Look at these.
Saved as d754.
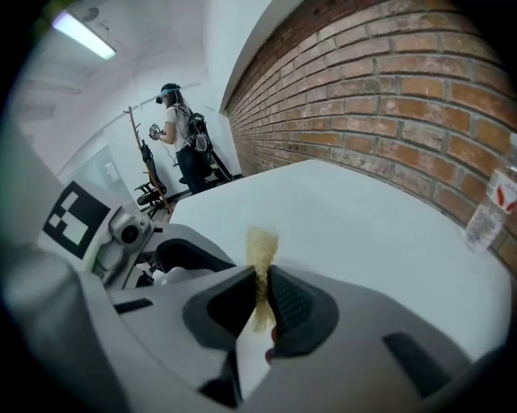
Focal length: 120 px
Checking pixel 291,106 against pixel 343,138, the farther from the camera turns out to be pixel 291,106.
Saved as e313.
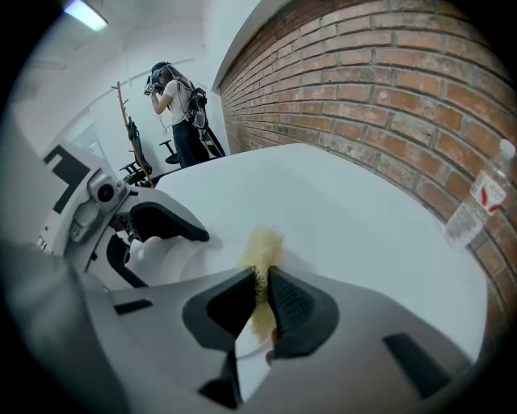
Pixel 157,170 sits 2046 mm from the camera.
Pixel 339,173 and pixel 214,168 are 354 mm apart.
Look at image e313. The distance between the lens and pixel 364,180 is 255 mm.
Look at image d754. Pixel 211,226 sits 243 mm from the camera.
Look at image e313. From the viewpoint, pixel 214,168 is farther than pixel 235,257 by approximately 211 mm.
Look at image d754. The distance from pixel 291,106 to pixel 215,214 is 630 mm.
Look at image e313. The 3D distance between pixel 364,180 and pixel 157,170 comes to 3114 mm.
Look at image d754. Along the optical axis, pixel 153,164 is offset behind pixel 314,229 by 1501 mm.
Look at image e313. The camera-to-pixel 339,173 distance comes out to 284 mm.
